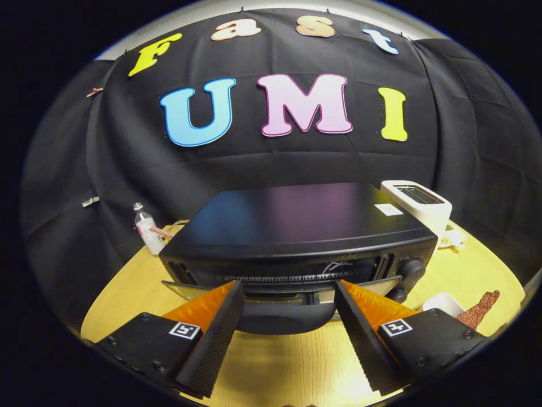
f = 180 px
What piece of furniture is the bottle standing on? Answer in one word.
Table
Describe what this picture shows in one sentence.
A fisheye view shows a two-fingered gripper in front of a black oven-like appliance on a light wooden table, with colorful letters spelling "Fast UMI" on a black curtain behind it.
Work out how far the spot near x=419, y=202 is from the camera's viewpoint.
Approx. 31.4 cm.
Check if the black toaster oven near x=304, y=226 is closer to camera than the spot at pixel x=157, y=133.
Yep.
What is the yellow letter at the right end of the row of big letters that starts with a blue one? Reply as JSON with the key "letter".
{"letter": "I"}
